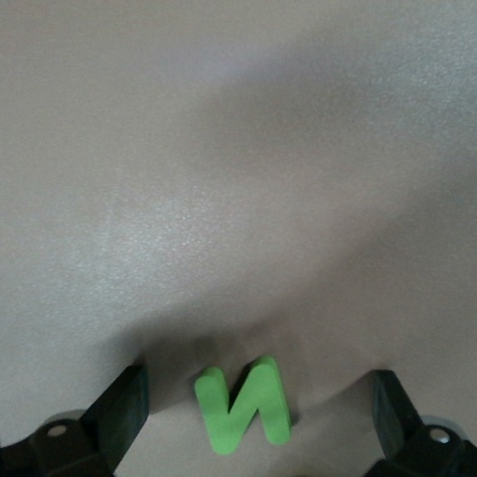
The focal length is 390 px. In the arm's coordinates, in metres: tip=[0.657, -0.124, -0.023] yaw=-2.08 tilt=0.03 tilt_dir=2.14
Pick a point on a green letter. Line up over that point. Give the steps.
Green letter: at (260, 393)
Going straight down, the gripper lands at: (261, 388)
Error right in the image ≈ 0.002 m
Error up in the image ≈ 0.011 m
Image right, in the arm's axes = (cos(yaw), sin(yaw)) = (cos(-2.08), sin(-2.08)) = (-0.487, -0.873)
Image up, in the arm's axes = (-sin(yaw), cos(yaw)) = (0.873, -0.487)
Move = error right × image right + error up × image up = 0.002 × (-0.487, -0.873) + 0.011 × (0.873, -0.487) = (0.009, -0.007) m
Target = tip + move = (0.657, -0.124) + (0.009, -0.007) = (0.666, -0.131) m
Distance to move = √(0.009² + (-0.007)²) = 0.011 m
Lined up already (within 0.02 m)? 0.011 < 0.02, so yes
